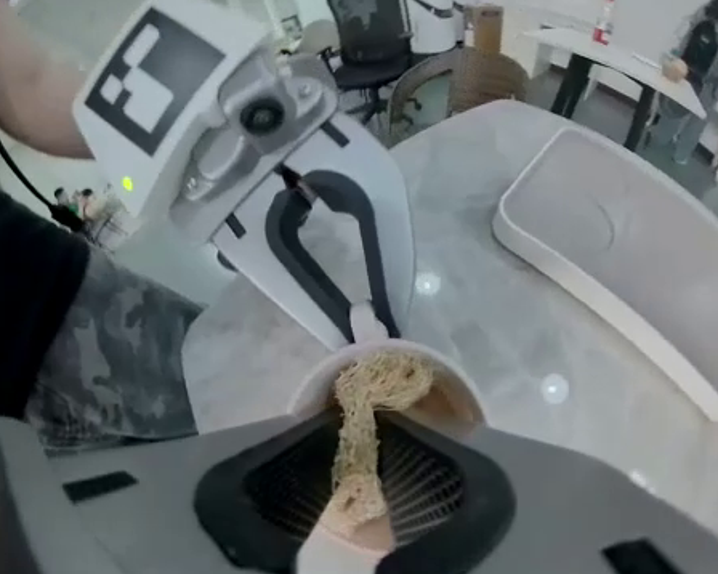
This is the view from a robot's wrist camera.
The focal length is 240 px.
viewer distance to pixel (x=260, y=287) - 0.116 m
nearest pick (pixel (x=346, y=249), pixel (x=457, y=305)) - pixel (x=457, y=305)
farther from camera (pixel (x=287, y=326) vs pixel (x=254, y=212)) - pixel (x=287, y=326)
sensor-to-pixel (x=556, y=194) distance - 0.190 m
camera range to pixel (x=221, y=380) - 0.206 m
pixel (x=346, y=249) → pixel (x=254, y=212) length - 0.133 m
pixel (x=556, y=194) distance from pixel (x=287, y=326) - 0.291 m
